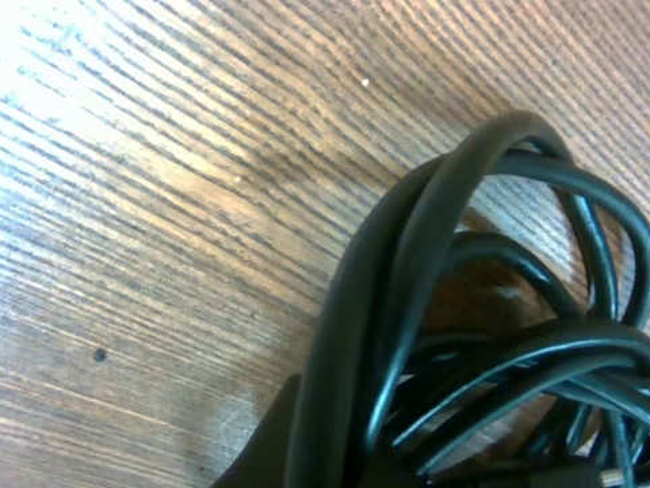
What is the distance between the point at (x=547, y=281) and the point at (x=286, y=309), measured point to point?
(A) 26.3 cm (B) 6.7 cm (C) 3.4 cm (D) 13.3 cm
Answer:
B
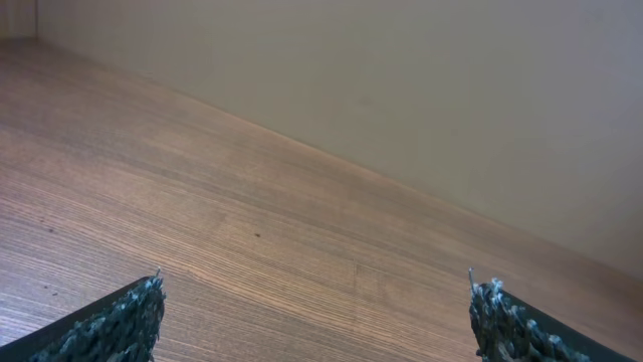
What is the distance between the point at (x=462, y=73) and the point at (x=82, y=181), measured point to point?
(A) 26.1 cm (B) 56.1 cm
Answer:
B
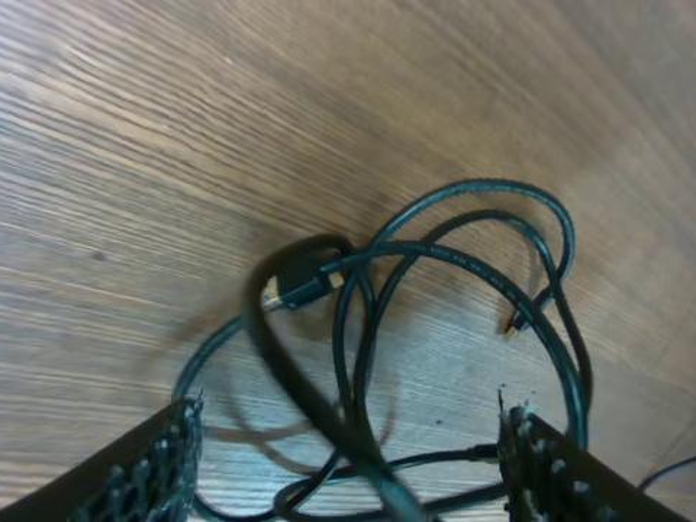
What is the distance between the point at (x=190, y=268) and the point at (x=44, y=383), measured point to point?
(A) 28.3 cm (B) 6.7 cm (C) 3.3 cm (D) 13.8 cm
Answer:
B
